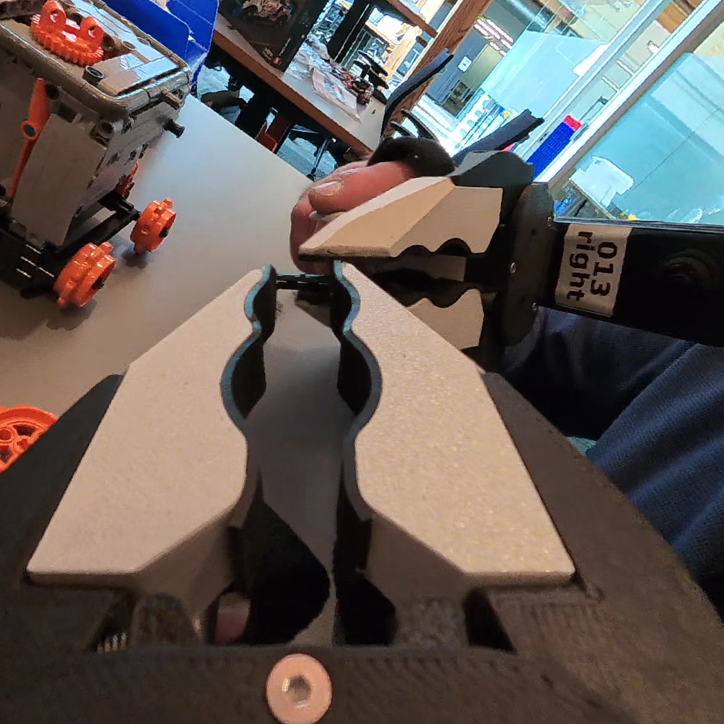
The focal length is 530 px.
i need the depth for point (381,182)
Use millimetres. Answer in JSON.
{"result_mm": 205}
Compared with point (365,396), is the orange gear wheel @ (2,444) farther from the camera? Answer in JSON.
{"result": true}
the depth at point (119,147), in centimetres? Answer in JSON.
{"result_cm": 21}
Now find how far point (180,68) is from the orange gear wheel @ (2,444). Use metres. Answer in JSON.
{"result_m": 0.20}
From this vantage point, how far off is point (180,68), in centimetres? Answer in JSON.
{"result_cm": 25}
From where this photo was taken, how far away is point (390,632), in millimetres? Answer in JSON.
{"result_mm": 232}
